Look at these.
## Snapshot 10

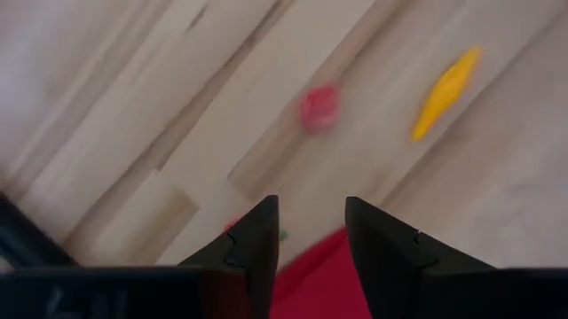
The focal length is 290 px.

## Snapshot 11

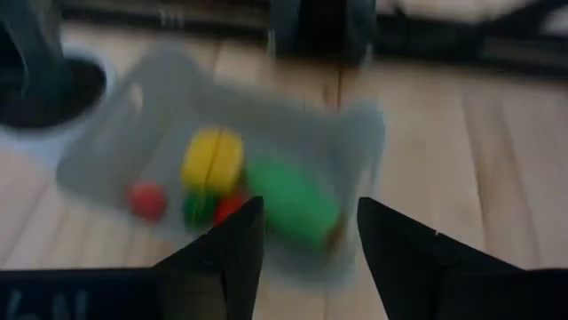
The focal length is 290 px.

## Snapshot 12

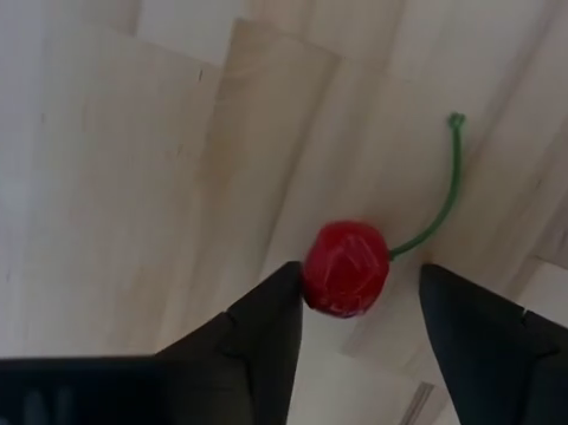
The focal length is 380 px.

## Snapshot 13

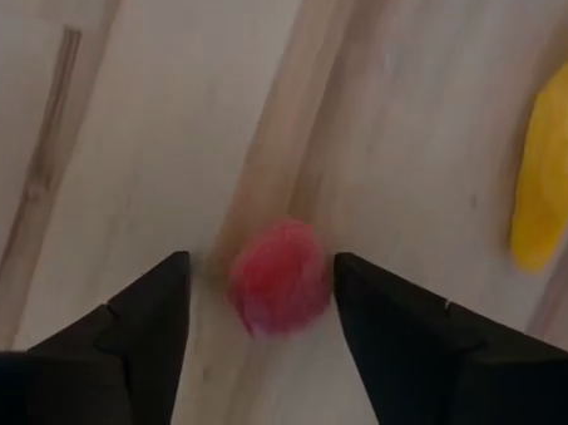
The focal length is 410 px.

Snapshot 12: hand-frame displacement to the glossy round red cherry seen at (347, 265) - 6 millimeters to the left, then 14 millimeters up, then 17 millimeters back
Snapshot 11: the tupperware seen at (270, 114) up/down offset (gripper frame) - 8 millimeters up
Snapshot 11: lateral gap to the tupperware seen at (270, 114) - 24 millimeters to the left
